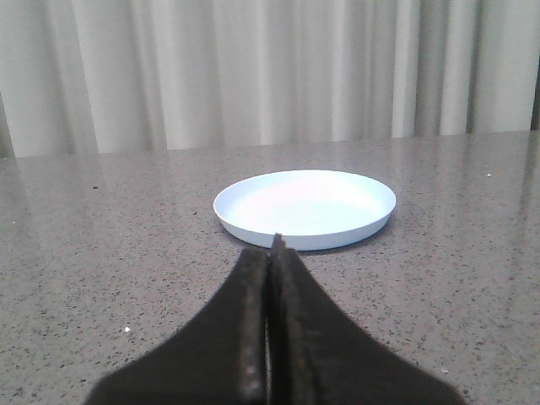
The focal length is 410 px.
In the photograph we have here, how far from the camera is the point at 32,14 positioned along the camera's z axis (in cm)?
70.6

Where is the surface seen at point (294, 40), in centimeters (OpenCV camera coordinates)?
(4.0, -24.6, 71.5)

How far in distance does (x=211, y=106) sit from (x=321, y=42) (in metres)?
0.22

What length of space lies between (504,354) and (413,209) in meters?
0.22

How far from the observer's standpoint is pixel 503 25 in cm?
71.2

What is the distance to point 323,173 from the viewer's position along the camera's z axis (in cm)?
50.7

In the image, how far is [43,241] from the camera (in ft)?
1.34

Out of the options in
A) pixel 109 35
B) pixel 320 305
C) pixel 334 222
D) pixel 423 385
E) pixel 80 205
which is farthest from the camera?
pixel 109 35

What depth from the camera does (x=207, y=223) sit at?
0.43 m

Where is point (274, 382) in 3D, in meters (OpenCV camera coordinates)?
(0.001, 0.043, 0.090)

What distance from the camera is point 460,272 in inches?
12.31

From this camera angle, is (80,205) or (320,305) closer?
(320,305)

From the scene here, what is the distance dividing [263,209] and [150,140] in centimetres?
40.4

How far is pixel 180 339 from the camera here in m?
0.07

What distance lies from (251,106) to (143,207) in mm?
332

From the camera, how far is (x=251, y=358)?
0.215 feet

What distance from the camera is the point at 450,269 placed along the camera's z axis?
0.32 metres

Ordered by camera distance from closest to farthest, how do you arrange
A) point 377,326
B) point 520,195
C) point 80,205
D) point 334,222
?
point 377,326
point 334,222
point 520,195
point 80,205

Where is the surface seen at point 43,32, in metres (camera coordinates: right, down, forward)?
(-0.393, -0.262, 0.721)

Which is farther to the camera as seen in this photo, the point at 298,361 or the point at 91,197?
the point at 91,197

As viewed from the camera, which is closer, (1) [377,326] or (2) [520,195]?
(1) [377,326]

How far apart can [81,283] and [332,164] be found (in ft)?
1.28

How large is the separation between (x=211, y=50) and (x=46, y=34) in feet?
0.94
